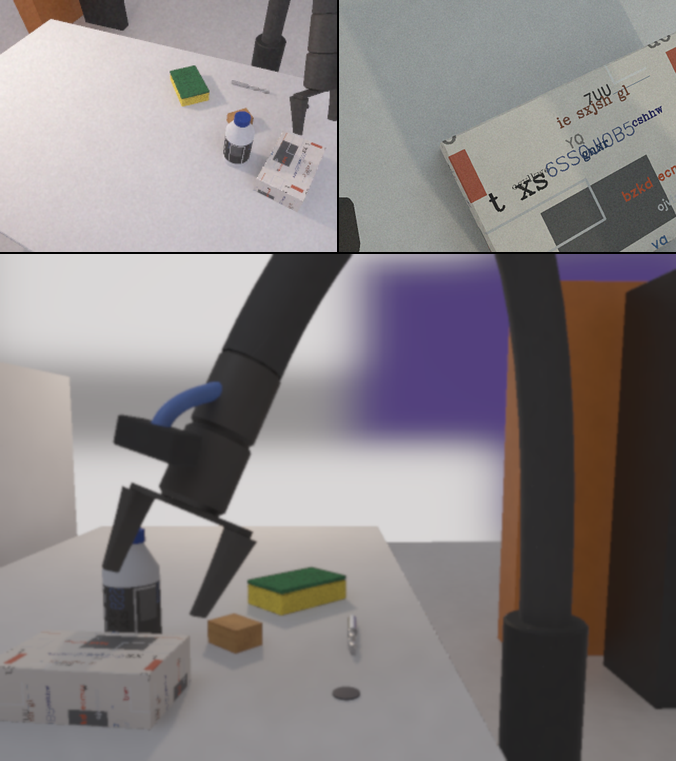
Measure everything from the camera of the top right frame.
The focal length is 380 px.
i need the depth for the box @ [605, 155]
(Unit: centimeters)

17.1 cm.

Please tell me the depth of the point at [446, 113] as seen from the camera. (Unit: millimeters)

205 mm.

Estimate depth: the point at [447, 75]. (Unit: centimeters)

20.7 cm.

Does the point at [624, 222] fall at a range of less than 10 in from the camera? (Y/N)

Y.

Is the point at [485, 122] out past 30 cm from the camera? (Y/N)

N.

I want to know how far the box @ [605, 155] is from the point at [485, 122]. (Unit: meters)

0.057 m.

